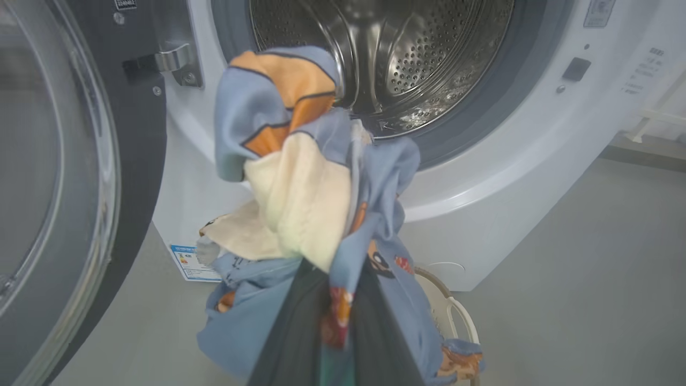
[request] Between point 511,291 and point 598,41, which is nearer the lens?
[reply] Point 598,41
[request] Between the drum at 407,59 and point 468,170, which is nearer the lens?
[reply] Point 468,170
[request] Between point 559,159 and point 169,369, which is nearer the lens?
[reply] Point 559,159
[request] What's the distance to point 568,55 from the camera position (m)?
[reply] 0.254 meters
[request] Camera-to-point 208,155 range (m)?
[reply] 0.298 meters
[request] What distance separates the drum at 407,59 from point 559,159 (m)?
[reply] 0.337 meters
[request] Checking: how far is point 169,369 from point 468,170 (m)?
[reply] 0.518 meters
